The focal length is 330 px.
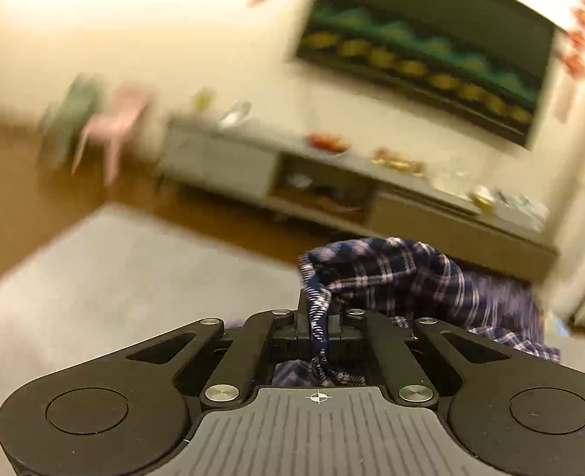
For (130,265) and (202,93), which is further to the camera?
(202,93)

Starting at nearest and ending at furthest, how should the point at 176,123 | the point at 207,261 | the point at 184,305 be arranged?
the point at 184,305 → the point at 207,261 → the point at 176,123

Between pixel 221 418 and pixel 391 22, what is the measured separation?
1700 mm

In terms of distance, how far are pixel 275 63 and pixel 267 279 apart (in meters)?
1.438

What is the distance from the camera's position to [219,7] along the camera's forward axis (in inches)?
56.80

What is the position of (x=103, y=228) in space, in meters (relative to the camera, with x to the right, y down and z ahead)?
(-0.369, -0.015, 0.562)

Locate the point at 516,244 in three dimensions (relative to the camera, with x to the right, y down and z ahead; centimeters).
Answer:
(119.8, 5.0, 147.0)

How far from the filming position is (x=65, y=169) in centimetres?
189.6

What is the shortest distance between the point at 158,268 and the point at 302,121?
140.0 centimetres

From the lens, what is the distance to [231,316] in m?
0.432

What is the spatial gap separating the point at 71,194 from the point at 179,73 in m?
0.951

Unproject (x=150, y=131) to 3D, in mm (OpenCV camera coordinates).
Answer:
(-886, -641, 1816)

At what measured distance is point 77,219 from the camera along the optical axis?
142.5cm

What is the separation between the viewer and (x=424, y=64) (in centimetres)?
136.0

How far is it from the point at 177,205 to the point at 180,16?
42.97 inches

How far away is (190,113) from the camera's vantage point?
5.699 feet

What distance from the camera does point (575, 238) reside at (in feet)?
4.444

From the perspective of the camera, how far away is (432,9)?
122.0 centimetres

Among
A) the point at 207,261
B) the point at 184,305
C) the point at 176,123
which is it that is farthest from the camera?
the point at 176,123

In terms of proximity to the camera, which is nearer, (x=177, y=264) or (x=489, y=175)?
(x=177, y=264)

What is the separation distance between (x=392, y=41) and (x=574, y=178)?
1.269 m

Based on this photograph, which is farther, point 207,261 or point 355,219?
point 355,219

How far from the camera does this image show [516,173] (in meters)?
1.602
